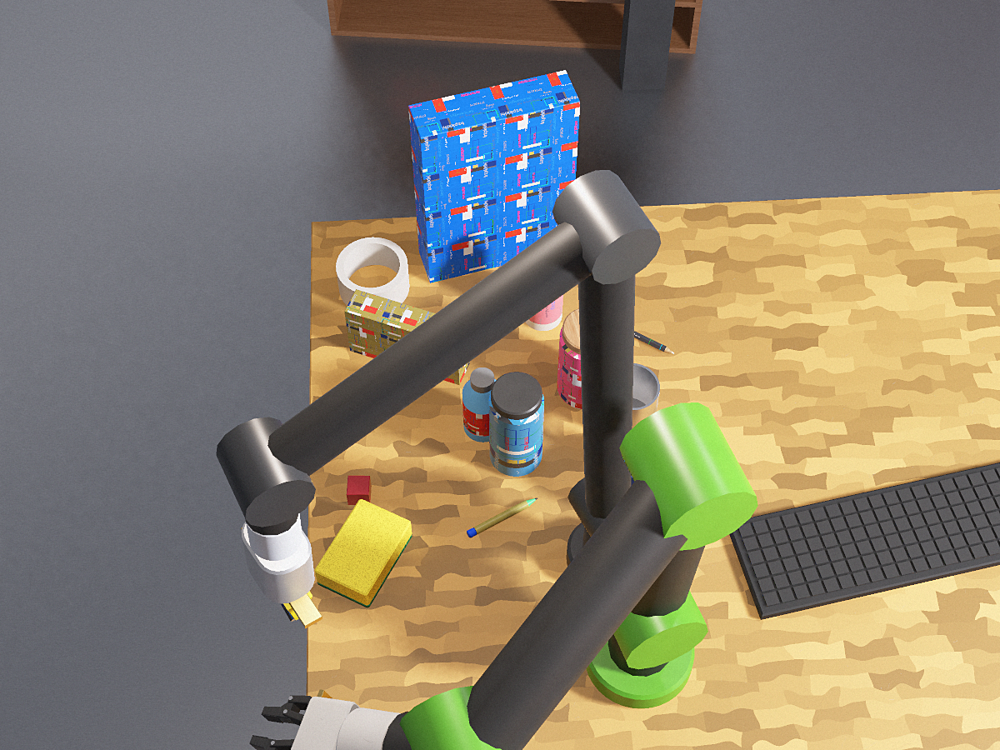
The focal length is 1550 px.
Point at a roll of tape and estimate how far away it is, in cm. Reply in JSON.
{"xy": [373, 256], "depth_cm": 213.2}
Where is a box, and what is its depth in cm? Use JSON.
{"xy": [491, 171], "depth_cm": 197.5}
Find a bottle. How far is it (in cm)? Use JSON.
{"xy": [477, 404], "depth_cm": 192.0}
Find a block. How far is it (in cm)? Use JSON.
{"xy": [358, 489], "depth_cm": 191.8}
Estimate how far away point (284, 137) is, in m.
3.338
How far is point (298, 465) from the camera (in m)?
1.364
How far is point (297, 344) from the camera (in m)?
3.036
